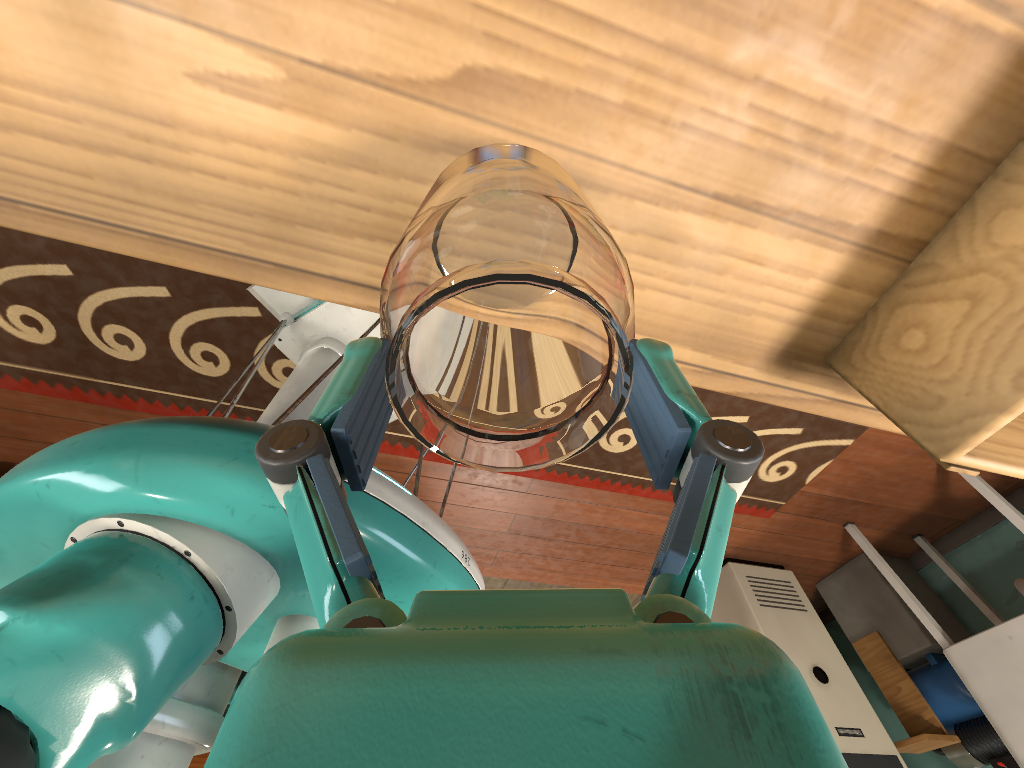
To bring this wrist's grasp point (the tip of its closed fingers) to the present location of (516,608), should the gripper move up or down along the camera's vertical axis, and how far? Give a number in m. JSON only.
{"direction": "down", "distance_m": 0.034}

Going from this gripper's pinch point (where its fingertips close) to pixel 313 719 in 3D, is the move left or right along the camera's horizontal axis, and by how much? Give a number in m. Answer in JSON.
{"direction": "left", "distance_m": 0.021}

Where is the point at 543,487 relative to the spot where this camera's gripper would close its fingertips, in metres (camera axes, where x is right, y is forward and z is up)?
(0.130, 1.533, -0.428)

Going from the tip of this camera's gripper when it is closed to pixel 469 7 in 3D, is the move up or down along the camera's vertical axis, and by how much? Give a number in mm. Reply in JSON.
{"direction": "up", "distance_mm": 180}

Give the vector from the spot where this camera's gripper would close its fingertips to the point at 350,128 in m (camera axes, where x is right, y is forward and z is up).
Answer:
(-0.089, 0.088, 0.139)

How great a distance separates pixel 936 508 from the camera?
182.3 centimetres

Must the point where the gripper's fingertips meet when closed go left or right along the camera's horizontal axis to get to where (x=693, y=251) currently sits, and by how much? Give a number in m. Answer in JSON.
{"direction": "right", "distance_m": 0.122}

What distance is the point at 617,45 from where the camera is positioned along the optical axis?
8.08 inches

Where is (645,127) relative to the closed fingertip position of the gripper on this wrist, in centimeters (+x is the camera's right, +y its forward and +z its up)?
(7.5, 9.1, 14.2)

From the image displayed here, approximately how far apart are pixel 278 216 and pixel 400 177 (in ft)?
0.27

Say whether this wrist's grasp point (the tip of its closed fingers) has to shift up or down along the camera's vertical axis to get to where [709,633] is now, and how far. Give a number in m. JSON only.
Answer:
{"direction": "down", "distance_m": 0.034}

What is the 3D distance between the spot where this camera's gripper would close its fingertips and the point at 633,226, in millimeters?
177

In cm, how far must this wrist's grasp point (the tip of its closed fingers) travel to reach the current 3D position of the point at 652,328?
20.4

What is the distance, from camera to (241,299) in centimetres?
113.4

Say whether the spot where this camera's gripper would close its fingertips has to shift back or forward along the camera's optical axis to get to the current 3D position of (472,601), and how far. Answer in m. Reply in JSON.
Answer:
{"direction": "back", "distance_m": 0.078}

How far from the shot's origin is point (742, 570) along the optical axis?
197.2cm

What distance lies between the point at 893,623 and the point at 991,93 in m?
2.52

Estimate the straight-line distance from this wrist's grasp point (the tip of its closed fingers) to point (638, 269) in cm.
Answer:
18.2

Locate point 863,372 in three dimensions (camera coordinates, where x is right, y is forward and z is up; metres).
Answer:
(0.255, 0.294, 0.008)

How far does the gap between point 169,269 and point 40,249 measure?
303 millimetres
